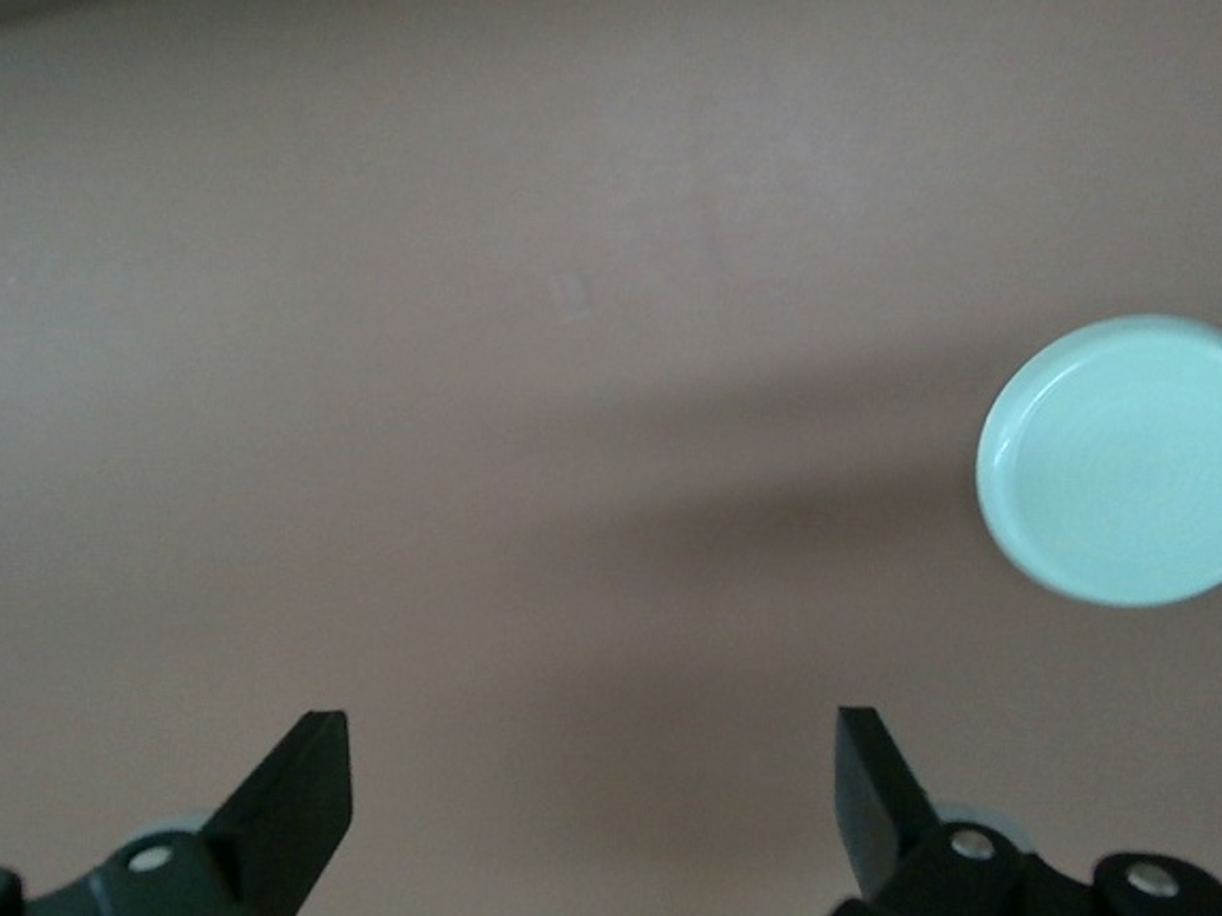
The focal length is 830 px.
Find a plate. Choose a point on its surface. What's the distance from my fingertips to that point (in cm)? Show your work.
Where the fingertips would meet: at (592, 726), depth ≈ 16.4 cm
Plate: at (1140, 447), depth ≈ 48.3 cm
Forward = object depth − fingertip depth = 48.3 − 16.4 = 31.9 cm
Right of the fingertips ≈ 30.4 cm
Down from the fingertips ≈ -4.3 cm
Total distance = √(forward² + right² + down²) = √(31.9² + 30.4² + (-4.3)²) = 44.3 cm
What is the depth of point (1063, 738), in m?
0.540
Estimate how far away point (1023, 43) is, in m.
0.467
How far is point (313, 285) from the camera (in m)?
0.563
